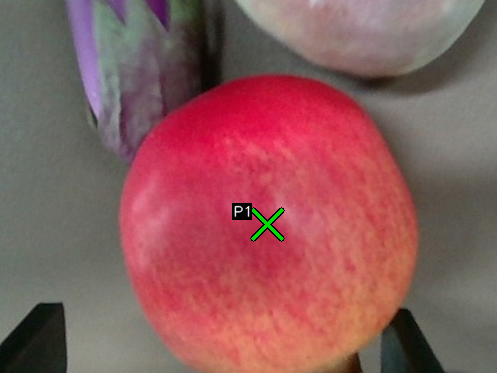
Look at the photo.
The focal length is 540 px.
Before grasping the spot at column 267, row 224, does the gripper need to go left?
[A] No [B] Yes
A
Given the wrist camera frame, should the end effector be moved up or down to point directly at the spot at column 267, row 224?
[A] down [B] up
B
